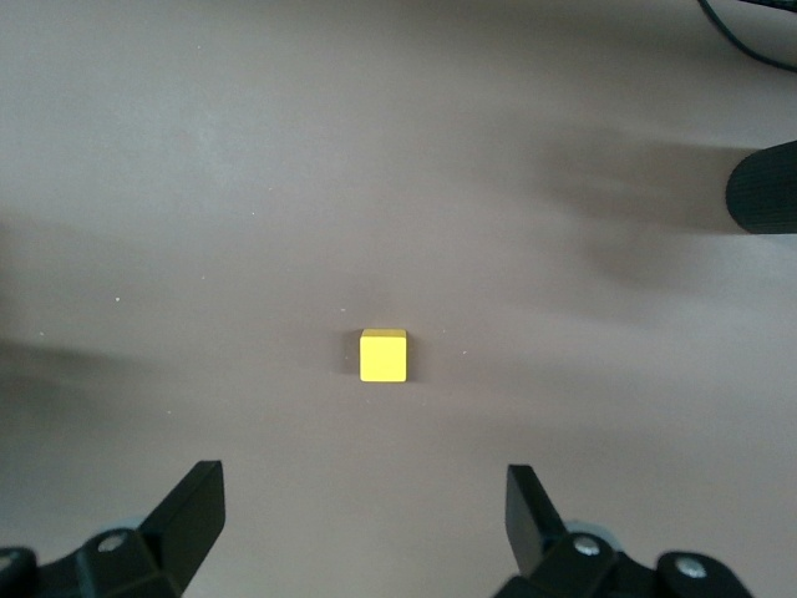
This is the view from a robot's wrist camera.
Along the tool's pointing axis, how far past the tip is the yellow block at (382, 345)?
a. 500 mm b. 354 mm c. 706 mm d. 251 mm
b. 354 mm

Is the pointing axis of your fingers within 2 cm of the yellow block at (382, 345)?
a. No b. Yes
a. No

